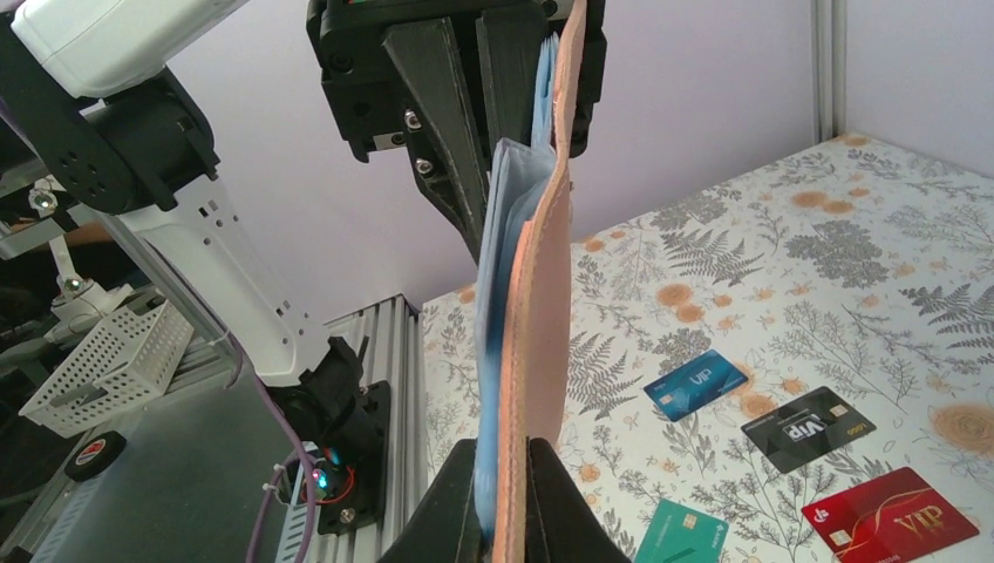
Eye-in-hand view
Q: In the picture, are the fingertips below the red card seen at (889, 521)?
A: no
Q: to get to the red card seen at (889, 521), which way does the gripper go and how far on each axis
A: right by 26.1 cm / down by 22.1 cm / forward by 17.6 cm
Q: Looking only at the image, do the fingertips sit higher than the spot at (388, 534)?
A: yes
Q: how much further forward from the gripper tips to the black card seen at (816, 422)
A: ~26.3 cm
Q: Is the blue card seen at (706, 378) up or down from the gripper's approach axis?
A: down
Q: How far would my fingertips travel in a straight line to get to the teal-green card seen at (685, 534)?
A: ~35.7 cm
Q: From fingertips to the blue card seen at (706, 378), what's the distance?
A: ~44.9 cm
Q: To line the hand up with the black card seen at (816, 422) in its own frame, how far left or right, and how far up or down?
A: right by 25.6 cm / down by 21.1 cm
